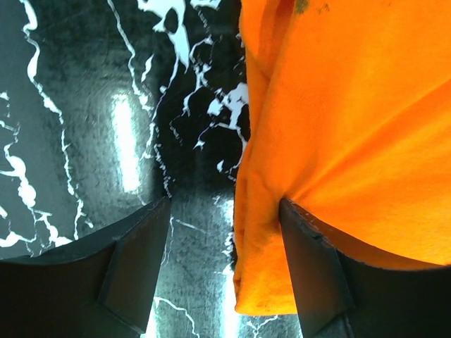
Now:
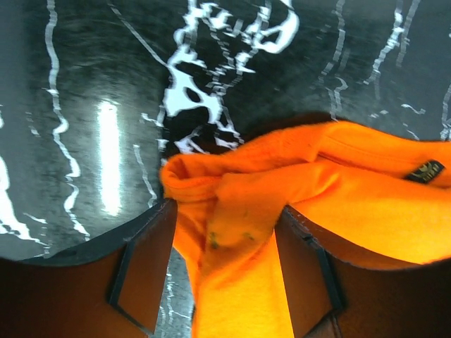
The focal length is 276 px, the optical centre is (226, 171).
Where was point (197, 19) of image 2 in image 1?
out of view
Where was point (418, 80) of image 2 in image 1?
out of view
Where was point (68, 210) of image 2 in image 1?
[33, 78]
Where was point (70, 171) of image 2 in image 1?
[26, 20]
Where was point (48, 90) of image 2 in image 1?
out of view
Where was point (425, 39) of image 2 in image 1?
out of view
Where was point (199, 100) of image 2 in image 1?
out of view
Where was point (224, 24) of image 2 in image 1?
out of view
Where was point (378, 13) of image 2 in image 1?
out of view
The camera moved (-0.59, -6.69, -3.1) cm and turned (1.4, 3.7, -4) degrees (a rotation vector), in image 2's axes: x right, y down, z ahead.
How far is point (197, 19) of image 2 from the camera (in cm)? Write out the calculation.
In image 1: out of view, so can't triangulate
Estimated depth ≈ 12.2 cm
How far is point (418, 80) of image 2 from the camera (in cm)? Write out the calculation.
In image 1: out of view, so can't triangulate
Estimated depth ≈ 14.2 cm
